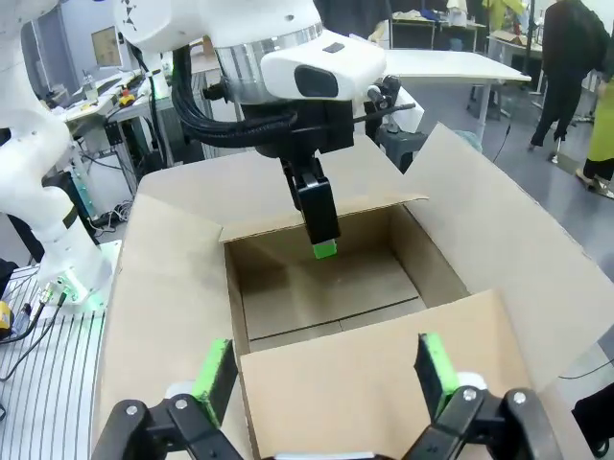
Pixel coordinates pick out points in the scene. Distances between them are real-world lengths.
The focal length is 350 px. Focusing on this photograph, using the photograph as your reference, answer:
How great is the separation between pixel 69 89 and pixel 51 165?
430.2 centimetres

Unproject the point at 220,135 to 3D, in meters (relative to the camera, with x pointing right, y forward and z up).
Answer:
(-0.064, 0.241, 0.076)

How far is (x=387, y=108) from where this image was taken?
0.28 meters

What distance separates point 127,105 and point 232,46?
5.997ft

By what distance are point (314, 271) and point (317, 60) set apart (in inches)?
13.87

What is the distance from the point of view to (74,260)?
0.61 m

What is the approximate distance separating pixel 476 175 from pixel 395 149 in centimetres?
157.2

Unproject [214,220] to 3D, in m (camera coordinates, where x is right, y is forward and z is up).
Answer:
(-0.177, 0.640, 0.034)

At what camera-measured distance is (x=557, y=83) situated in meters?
2.07

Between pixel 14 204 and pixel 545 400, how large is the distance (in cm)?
86.4

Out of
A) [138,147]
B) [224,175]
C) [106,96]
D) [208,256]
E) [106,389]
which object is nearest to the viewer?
[106,389]

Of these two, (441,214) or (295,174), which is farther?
(441,214)

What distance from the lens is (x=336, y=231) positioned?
30.4 cm

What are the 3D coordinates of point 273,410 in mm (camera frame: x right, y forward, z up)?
(-26, 239, -130)

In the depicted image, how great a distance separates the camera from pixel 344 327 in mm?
447

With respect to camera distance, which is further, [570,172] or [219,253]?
[570,172]

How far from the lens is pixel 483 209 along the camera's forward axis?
341mm

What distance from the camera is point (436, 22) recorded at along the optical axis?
14.661 feet

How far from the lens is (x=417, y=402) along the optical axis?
0.796 feet

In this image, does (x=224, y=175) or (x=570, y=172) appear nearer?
(x=224, y=175)

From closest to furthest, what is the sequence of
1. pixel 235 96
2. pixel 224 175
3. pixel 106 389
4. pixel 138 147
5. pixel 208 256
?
pixel 106 389 < pixel 235 96 < pixel 208 256 < pixel 224 175 < pixel 138 147

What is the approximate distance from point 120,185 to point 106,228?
306 mm

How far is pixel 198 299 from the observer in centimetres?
33.0
